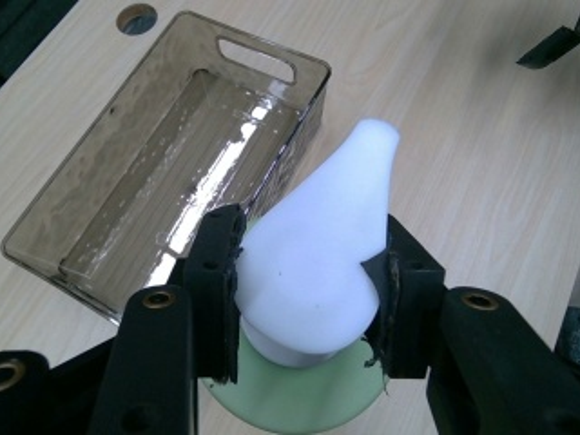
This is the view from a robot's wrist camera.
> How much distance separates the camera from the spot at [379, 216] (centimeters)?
About 9.7 centimeters.
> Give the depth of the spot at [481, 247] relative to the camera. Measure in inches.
About 14.2 inches.
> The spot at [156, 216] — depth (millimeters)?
About 364 millimeters.
